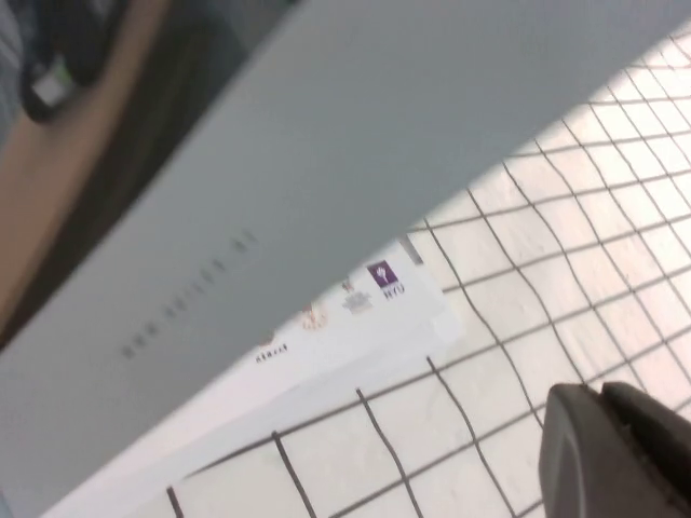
Which is the more faraway one, the point at x=437, y=245 or the point at x=260, y=424?

The point at x=437, y=245.

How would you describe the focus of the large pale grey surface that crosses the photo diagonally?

Blurred and out of focus.

Please tell me whether the point at x=595, y=327 or the point at x=285, y=354 is farther from the camera.

The point at x=595, y=327.

At what distance from the camera does the spot @ x=357, y=312 appear?

About 35.7 cm.

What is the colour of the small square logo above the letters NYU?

The small square logo is purple.

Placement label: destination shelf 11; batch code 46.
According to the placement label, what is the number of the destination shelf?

The destination shelf is number 11.

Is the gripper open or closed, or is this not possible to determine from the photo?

It cannot be determined.

